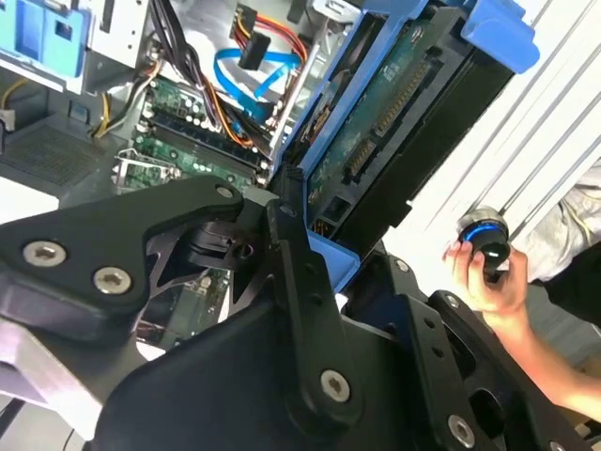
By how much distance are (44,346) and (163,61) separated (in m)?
0.409

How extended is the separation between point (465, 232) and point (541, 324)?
5.495ft

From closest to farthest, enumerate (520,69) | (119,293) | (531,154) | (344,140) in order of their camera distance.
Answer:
(119,293) → (520,69) → (344,140) → (531,154)

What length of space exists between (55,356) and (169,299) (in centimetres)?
45.0

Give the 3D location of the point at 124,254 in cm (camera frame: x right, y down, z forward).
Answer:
(-3.4, 0.6, 7.2)

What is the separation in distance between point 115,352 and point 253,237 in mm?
56

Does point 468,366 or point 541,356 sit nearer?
point 468,366

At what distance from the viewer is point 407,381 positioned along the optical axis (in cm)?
7.9

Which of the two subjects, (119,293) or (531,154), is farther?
(531,154)

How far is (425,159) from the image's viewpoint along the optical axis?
4.35 inches

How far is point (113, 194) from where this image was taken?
47.4 cm

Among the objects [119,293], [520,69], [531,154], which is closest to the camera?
[119,293]

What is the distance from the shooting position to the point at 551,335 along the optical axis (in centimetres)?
182.2

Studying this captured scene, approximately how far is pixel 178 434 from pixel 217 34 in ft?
1.381

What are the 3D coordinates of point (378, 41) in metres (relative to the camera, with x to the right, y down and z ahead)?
(0.029, -0.066, 0.134)

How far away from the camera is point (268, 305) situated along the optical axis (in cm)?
8.3

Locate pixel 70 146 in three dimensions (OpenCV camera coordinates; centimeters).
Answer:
(-24.7, -8.4, 40.1)

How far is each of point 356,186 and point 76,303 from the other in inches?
3.31

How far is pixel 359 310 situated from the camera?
0.121 meters

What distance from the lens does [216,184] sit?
4.33 inches

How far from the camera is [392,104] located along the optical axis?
0.110 meters

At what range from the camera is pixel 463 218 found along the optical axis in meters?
0.505
